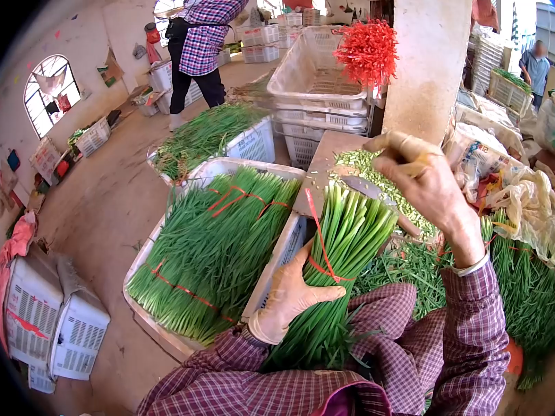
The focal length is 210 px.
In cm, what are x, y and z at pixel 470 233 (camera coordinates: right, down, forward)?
(19.0, 2.6, 14.5)

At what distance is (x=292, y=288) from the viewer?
0.293m

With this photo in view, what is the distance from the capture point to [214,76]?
1.197 meters

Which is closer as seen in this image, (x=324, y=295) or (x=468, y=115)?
(x=324, y=295)

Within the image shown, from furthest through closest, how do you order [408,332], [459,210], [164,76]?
[164,76], [408,332], [459,210]

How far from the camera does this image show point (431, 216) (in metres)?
0.171

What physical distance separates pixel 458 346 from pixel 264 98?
145.0cm

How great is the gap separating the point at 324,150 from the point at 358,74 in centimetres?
30.1

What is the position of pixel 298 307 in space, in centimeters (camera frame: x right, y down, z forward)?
(2.7, 14.2, 28.1)

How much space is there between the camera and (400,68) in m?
0.536

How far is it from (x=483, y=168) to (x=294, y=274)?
4.677 feet

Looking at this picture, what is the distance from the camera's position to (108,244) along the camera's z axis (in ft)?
3.366

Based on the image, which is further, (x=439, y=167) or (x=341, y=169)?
(x=341, y=169)

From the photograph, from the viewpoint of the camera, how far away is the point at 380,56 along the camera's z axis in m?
0.476

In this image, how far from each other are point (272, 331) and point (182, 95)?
67.55 inches

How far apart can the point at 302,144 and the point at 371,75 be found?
23.78 inches

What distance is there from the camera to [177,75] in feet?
4.098

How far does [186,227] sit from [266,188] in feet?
1.003

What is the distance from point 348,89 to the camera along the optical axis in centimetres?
118.9

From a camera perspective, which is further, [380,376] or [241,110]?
[241,110]

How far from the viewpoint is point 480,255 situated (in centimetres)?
14.1

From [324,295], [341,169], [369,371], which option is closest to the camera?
[324,295]

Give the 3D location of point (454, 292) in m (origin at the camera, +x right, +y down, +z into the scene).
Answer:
(0.216, 0.106, 0.180)
